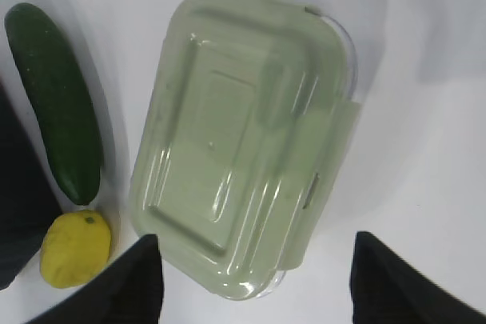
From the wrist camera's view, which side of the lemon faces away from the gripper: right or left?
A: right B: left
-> B
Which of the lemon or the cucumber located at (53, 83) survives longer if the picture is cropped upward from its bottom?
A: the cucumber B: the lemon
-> A
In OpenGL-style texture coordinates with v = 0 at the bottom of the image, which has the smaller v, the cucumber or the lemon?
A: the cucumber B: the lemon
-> B
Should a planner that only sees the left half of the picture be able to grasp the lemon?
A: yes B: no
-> A
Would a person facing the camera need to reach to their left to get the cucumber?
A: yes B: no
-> B
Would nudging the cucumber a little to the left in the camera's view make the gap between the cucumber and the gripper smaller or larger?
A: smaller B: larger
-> B
